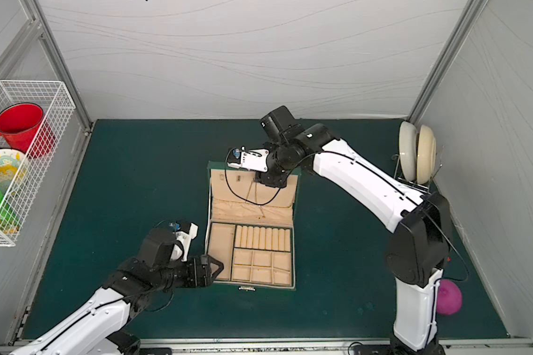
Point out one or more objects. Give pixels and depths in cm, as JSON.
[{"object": "cream plate in rack", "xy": [426, 149], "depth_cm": 94.2}, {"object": "white plate in rack", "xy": [408, 131], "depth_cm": 98.0}]
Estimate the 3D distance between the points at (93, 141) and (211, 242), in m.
0.60
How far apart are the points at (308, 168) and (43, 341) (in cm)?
48.8
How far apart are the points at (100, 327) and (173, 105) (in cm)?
80.2
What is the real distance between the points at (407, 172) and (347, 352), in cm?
49.4
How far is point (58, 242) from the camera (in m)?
0.95
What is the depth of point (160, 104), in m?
1.20
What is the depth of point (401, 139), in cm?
95.5
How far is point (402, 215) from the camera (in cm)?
50.4
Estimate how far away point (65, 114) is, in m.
0.79
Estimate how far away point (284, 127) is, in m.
0.69
